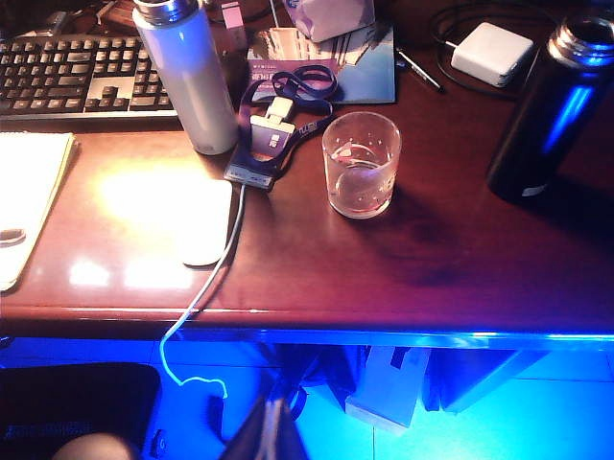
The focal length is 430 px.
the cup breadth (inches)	2.8
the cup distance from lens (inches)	18.5
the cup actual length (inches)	4.5
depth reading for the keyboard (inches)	23.6
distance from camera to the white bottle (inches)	16.1
